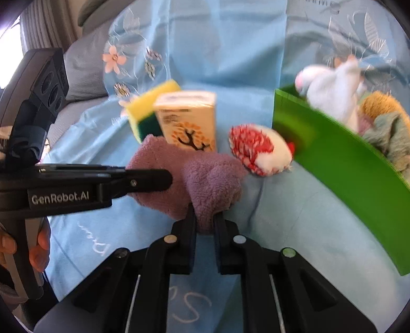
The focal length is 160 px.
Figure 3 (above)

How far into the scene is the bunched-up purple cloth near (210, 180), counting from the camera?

approx. 0.111 meters

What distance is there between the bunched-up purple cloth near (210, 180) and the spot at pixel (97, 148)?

approx. 0.238 meters

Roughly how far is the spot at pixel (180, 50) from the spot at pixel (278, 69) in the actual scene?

approx. 0.219 meters

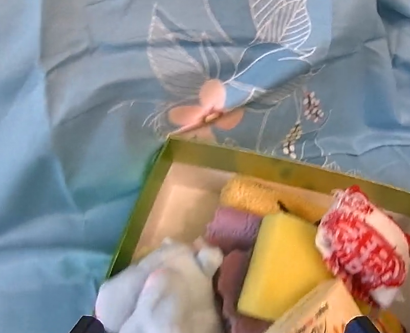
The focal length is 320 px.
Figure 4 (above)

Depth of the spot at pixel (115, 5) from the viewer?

approx. 0.214 meters

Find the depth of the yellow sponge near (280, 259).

approx. 0.170 meters

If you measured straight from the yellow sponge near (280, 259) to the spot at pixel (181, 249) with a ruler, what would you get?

approx. 0.063 meters

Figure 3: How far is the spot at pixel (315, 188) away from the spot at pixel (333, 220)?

approx. 0.040 meters

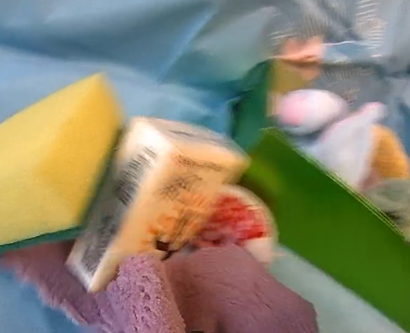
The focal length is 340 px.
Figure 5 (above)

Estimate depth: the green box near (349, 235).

approx. 0.230 meters

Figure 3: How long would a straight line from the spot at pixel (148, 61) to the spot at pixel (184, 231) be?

approx. 0.427 meters

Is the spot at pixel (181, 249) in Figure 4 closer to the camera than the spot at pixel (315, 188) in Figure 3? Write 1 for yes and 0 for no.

0

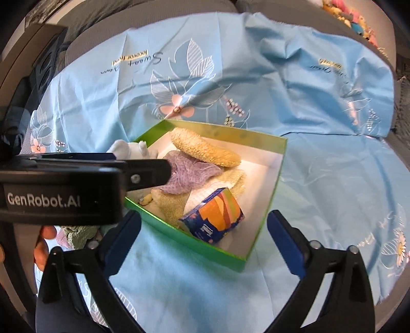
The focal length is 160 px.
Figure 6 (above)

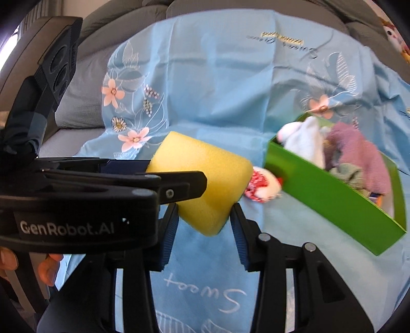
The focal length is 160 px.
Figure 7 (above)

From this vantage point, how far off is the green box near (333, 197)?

approx. 0.154 meters

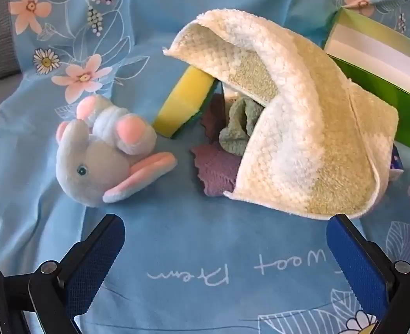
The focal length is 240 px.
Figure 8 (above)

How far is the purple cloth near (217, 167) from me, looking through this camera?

approx. 0.211 meters

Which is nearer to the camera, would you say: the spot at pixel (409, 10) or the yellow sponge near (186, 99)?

the yellow sponge near (186, 99)

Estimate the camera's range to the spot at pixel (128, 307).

approx. 0.171 meters

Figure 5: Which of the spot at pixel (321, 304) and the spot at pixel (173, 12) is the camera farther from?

the spot at pixel (173, 12)

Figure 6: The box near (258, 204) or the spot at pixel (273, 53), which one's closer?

the box near (258, 204)

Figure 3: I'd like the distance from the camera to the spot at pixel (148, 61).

approx. 0.339 meters

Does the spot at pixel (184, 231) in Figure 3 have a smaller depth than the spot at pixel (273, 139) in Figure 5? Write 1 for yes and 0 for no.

1

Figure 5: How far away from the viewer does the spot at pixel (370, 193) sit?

approx. 0.235 meters

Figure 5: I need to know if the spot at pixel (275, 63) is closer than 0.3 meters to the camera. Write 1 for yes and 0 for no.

0

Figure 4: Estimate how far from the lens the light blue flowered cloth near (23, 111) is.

approx. 0.213 meters

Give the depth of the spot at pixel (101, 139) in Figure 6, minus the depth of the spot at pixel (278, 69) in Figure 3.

0.128 meters

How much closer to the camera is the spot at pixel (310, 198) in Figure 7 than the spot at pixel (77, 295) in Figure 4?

0.070 meters

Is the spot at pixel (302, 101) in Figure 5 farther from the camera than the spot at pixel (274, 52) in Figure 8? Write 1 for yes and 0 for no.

1

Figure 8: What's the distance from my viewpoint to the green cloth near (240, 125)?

approx. 0.189 meters

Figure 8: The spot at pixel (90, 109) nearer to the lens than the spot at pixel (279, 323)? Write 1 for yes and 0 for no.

0

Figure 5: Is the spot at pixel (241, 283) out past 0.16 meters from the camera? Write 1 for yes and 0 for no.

0

